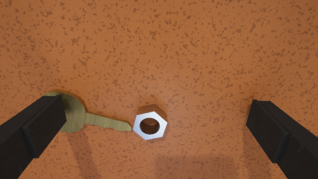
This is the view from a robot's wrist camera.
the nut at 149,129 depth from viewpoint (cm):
10.3
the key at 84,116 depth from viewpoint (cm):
10.1
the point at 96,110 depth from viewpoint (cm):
10.3
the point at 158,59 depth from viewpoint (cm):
9.0
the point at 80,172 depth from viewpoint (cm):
12.3
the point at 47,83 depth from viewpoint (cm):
9.7
